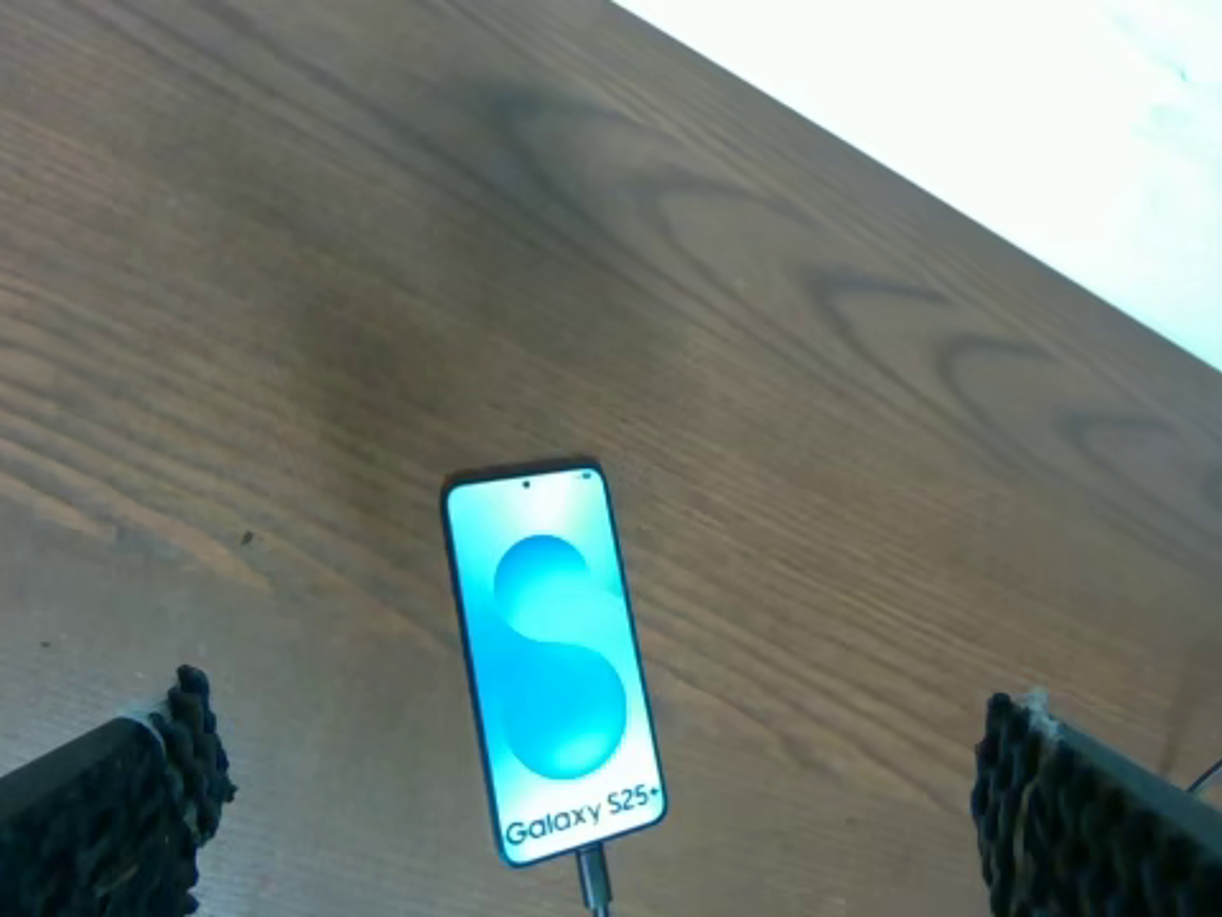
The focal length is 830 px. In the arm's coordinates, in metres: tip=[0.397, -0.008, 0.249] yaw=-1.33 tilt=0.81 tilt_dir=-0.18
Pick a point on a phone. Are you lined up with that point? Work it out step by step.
Phone: at (535, 559)
Where the gripper would land if lowered vertically: (342, 704)
Error right in the picture ≈ 0.073 m
Error up in the picture ≈ 0.060 m
Picture right, in the arm's axes = (cos(yaw), sin(yaw)) = (cos(-1.33), sin(-1.33)) = (0.238, -0.971)
Picture up, in the arm's axes = (-sin(yaw), cos(yaw)) = (0.971, 0.238)
Move = error right × picture right + error up × picture up = 0.073 × (0.238, -0.971) + 0.060 × (0.971, 0.238) = (0.076, -0.057) m
Target = tip + move = (0.397, -0.008) + (0.076, -0.057) = (0.473, -0.065) m
Distance to move = √(0.076² + (-0.057)²) = 0.095 m
Lined up (within 0.02 m)? 0.095 ≥ 0.02, so no
